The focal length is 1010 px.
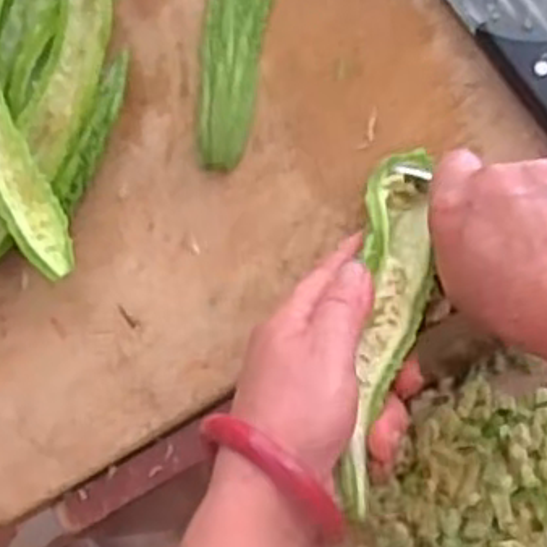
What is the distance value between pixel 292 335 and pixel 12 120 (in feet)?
0.62

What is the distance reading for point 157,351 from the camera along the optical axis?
1.648ft

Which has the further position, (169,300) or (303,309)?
(169,300)

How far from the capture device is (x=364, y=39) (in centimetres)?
51.7

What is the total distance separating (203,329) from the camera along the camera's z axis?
0.50m

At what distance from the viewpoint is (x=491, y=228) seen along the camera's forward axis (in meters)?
0.41

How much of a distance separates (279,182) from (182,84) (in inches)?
2.91

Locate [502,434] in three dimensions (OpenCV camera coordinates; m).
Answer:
(0.154, 0.108, 0.675)

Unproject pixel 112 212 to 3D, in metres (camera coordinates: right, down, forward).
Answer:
(-0.082, -0.031, 0.524)

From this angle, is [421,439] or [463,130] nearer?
[463,130]

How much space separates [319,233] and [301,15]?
0.373 feet

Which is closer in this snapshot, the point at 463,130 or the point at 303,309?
the point at 303,309

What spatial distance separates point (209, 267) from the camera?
0.51 meters

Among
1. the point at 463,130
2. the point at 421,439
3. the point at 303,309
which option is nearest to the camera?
the point at 303,309

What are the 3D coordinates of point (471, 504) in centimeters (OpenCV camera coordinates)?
(13.3, 15.5, 67.1)

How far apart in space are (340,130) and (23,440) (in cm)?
22.2

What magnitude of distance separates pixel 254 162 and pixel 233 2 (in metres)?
0.08

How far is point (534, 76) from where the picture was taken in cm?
47.9

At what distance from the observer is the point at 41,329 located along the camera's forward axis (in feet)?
1.70

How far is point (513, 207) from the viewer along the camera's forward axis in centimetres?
41.2

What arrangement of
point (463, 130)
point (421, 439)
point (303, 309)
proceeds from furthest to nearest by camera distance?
point (421, 439) > point (463, 130) > point (303, 309)

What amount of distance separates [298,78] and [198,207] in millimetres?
82

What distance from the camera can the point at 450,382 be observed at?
2.285ft
